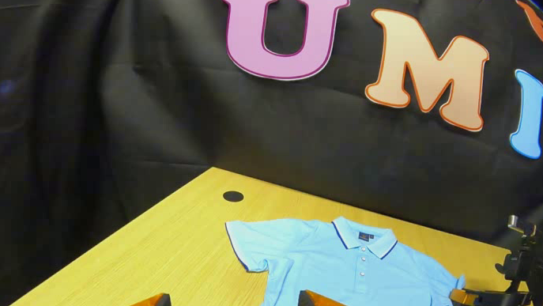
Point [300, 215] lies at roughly 58.3 centimeters from the camera.
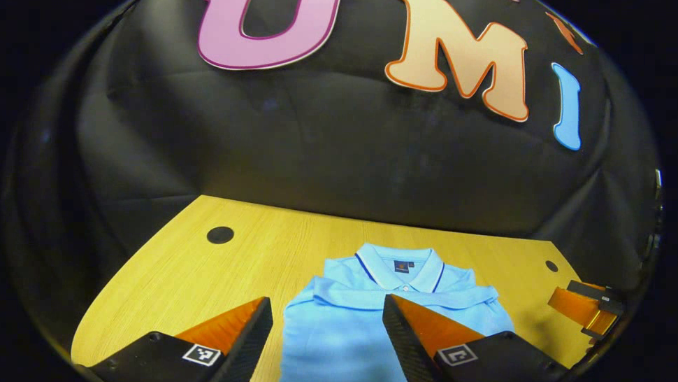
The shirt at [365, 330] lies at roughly 23.2 centimeters from the camera.
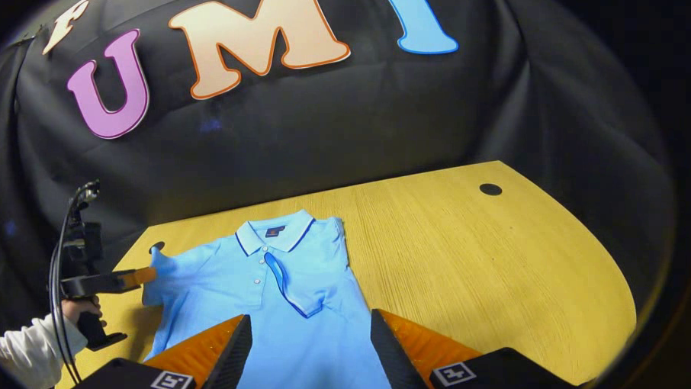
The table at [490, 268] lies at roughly 30.4 centimeters from the camera.
